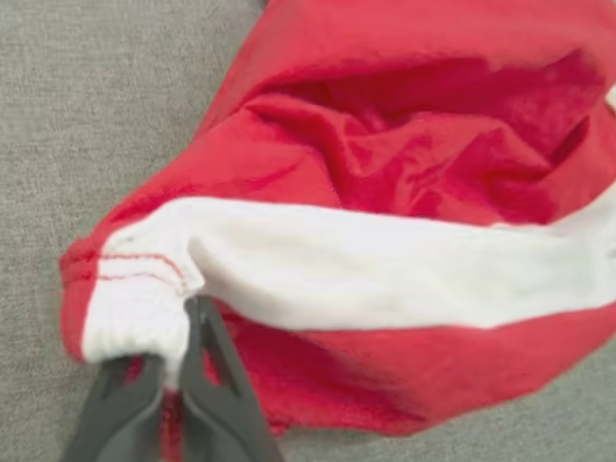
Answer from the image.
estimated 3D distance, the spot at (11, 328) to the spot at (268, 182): 8 centimetres
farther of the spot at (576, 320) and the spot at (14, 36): the spot at (14, 36)
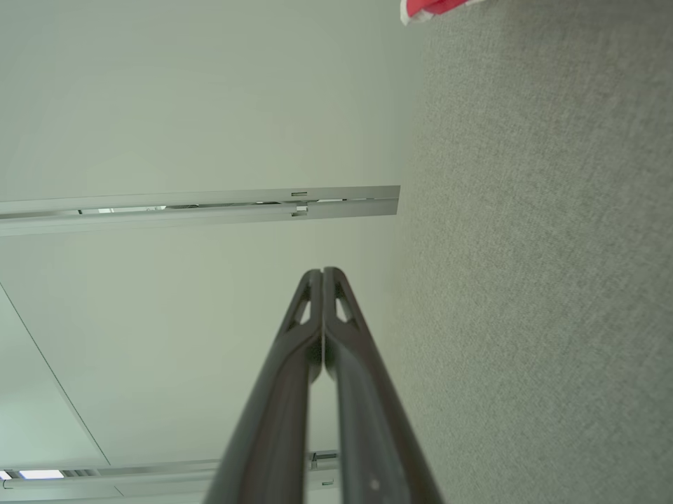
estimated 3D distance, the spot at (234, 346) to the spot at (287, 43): 79 centimetres
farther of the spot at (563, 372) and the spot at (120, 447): the spot at (120, 447)
